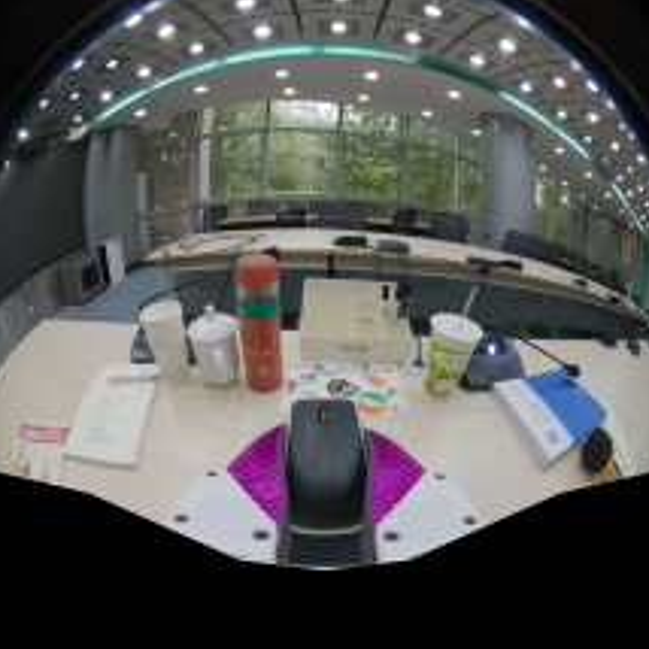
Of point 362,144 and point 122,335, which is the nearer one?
point 122,335

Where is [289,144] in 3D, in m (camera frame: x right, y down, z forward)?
(-0.661, -3.433, 4.156)

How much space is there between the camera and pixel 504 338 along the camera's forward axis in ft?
1.708

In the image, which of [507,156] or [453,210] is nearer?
[507,156]

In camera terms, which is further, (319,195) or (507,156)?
(319,195)

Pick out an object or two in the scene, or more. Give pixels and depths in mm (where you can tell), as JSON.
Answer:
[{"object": "green-labelled cup", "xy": [450, 353], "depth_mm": 376}, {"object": "tall red bottle", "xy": [259, 319], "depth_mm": 377}, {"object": "blue book", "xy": [550, 410]}, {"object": "beige table", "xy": [168, 471], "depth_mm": 274}, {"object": "white box", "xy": [353, 319], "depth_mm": 543}, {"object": "black computer mouse", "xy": [326, 465]}]

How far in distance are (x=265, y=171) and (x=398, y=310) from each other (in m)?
4.988

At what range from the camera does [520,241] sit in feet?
8.634

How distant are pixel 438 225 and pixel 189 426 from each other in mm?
3202

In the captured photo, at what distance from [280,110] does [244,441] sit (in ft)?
18.099

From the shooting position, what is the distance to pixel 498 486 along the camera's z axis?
10.08 inches

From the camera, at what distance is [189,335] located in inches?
15.47

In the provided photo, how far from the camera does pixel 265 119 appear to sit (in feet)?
12.515

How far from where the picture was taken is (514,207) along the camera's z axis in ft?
9.309

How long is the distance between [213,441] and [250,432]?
0.190 ft

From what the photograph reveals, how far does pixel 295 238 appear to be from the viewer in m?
1.817

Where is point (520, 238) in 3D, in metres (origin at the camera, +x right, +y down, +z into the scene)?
(2.559, -1.149, 2.619)

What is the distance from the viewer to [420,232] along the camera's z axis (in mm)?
3340
